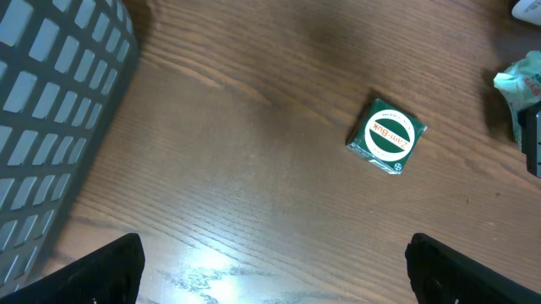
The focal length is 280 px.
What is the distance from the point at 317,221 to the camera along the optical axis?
0.312 m

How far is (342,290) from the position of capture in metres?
0.308

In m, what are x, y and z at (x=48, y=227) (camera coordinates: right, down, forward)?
(-0.220, 0.074, 0.267)

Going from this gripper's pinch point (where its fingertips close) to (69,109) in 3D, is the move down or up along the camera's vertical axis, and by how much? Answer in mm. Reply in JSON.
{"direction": "up", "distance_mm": 69}

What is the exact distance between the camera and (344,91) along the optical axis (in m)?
0.325

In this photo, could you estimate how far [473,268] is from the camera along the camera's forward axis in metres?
0.067

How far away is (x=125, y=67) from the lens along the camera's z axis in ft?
0.935

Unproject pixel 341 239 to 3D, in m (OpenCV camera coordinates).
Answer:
(0.079, 0.099, 0.312)

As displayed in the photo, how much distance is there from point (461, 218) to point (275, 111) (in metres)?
0.253

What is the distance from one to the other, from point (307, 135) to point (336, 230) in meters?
0.113

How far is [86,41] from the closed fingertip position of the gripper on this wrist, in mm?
217

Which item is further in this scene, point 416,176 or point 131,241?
point 416,176

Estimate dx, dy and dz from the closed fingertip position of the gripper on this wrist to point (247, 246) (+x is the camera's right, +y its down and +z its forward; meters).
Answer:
(-0.027, 0.071, 0.211)

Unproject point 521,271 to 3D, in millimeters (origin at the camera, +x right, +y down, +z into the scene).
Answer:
(291, 139, 318)

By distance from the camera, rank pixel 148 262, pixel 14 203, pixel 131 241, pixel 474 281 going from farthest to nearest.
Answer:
pixel 148 262 > pixel 14 203 > pixel 131 241 > pixel 474 281

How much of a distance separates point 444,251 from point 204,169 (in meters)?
0.266

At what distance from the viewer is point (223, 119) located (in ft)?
1.035

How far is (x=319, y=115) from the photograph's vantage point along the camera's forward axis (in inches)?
12.64

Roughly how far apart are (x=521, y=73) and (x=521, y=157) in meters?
0.106

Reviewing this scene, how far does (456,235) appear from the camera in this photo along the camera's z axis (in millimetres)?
318

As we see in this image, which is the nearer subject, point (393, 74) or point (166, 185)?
point (166, 185)

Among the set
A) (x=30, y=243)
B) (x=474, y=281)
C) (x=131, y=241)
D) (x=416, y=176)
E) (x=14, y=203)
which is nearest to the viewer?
(x=474, y=281)

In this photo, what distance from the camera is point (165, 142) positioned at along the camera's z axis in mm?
311

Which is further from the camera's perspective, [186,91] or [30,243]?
[186,91]

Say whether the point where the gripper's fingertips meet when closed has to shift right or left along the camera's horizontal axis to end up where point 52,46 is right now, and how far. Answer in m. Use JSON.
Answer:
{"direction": "left", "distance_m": 0.143}

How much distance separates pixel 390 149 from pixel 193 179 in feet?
0.716

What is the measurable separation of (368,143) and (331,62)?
0.107 m
